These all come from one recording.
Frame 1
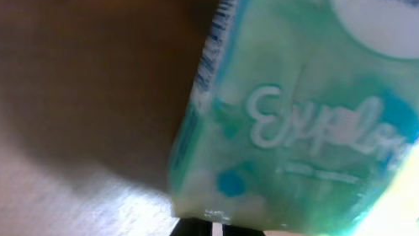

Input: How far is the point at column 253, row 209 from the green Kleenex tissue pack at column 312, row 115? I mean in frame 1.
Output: 1 in
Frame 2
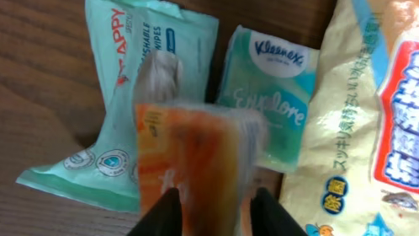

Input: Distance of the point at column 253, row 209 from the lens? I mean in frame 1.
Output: 3 in
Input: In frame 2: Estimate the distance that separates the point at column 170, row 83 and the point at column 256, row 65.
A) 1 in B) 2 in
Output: B
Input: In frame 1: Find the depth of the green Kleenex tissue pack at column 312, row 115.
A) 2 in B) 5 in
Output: A
